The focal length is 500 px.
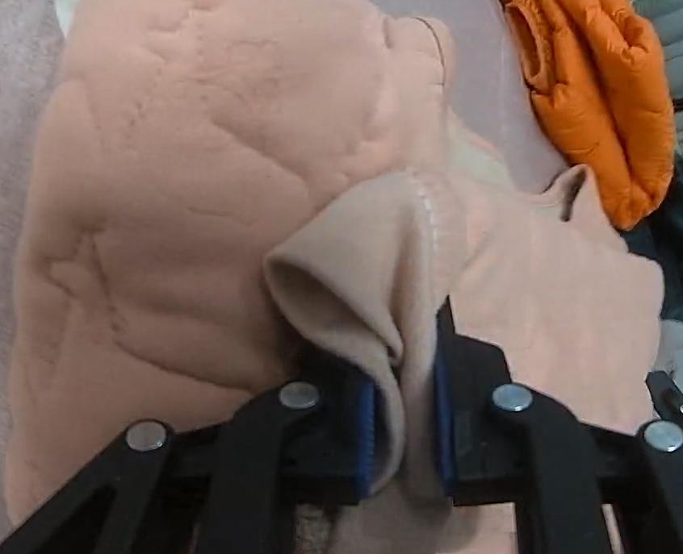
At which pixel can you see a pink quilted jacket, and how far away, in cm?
[207, 145], 8.6 cm

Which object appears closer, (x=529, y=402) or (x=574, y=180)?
(x=529, y=402)

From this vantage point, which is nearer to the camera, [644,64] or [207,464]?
[207,464]

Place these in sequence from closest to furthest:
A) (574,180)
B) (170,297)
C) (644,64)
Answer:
1. (170,297)
2. (644,64)
3. (574,180)

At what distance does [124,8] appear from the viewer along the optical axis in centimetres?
8.4

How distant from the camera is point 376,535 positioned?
0.085m

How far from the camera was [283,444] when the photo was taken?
2.97 inches

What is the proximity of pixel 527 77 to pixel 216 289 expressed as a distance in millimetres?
345

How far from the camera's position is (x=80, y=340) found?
0.086 m

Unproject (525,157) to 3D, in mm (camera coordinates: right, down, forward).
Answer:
(131, -83, 331)

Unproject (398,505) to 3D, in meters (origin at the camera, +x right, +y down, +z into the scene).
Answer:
(0.009, 0.044, 0.088)

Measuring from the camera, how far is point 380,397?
0.088 m

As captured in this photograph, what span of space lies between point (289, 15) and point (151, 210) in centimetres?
4.9

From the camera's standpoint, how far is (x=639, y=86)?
31.2 centimetres

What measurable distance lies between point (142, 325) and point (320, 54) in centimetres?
6.6

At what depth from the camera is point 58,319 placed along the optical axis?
86 mm

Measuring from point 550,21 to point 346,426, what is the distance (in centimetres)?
37.4

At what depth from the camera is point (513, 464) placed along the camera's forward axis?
0.071 meters
